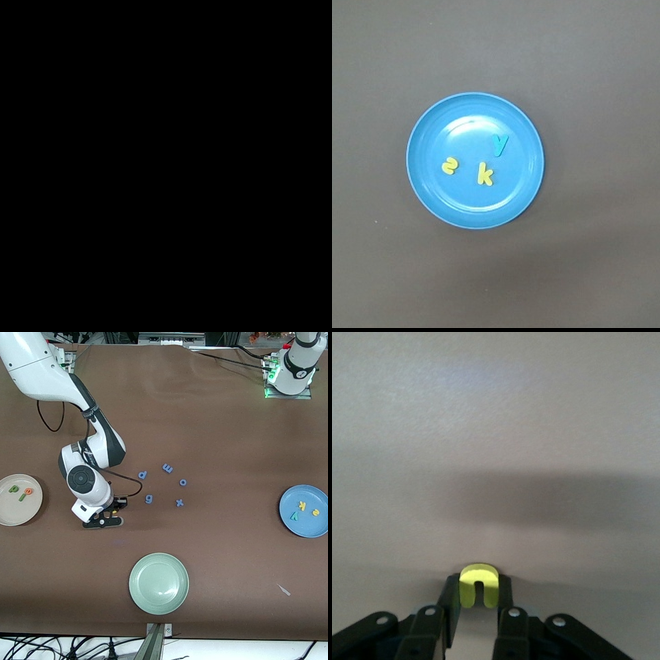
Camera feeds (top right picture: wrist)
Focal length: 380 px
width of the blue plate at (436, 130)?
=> 20.0 centimeters.
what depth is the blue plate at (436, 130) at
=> 55.6 centimeters.
